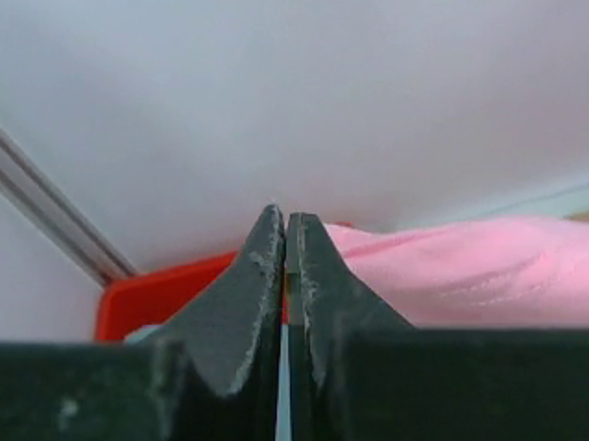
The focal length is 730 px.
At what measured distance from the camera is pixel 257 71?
2.019 feet

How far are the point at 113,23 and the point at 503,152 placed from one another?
39.0cm

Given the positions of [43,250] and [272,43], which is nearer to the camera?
[272,43]

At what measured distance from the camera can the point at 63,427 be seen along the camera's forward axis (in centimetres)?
3.3

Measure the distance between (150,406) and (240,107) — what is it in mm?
625

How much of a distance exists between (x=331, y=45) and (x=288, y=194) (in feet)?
0.633

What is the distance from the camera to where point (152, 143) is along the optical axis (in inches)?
26.63

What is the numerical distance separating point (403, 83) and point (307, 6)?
12.1 centimetres

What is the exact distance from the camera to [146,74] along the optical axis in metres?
0.611

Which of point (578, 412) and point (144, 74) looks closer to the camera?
point (578, 412)

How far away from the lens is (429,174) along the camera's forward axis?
731 mm

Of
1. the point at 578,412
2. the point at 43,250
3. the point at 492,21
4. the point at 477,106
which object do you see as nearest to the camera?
the point at 578,412

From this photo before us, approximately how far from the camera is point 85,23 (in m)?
0.566

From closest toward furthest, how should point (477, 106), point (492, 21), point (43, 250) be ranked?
point (492, 21) → point (477, 106) → point (43, 250)

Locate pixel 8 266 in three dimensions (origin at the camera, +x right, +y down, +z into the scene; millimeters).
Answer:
(-259, 41, 667)

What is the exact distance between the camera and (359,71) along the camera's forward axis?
0.621m

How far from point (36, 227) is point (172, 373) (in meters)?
0.726

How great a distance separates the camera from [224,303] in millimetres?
97

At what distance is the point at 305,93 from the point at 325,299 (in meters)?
0.554

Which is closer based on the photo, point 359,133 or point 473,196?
point 359,133

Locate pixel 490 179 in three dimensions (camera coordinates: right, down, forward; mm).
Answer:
(201, -42, 743)

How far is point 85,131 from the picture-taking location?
2.167 ft

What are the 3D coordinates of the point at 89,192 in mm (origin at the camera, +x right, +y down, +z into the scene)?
(-204, -29, 728)
